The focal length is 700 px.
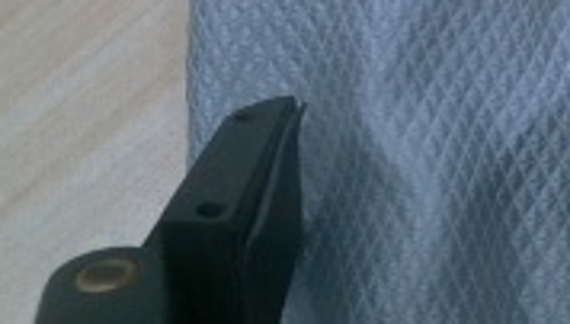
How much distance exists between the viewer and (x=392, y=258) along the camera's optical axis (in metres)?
0.091

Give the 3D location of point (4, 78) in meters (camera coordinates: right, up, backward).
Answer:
(-0.050, 0.015, -0.133)

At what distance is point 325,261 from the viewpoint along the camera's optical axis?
95 mm

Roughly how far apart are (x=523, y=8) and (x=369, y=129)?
29mm

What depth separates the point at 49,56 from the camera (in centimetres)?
13.3

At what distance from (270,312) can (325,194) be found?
0.072 feet

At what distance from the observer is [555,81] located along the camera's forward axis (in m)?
0.094

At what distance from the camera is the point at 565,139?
9.4 cm

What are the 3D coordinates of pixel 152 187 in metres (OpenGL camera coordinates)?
(-0.022, -0.004, -0.125)

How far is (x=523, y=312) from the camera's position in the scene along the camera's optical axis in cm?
9.1

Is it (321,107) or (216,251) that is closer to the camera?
(216,251)

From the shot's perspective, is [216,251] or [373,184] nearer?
[216,251]

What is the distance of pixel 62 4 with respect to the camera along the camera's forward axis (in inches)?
5.34

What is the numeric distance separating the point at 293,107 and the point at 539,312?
0.043 meters

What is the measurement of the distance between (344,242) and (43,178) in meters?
0.060

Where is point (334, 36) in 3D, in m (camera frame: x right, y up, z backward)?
(0.007, 0.018, -0.098)

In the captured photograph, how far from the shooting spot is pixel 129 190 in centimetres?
12.6

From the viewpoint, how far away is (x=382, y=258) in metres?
0.092

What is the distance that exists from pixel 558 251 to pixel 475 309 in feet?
0.046

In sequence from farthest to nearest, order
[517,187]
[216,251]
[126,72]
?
[126,72] > [517,187] > [216,251]

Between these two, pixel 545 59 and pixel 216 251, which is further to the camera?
pixel 545 59

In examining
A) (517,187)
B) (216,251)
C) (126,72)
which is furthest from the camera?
(126,72)
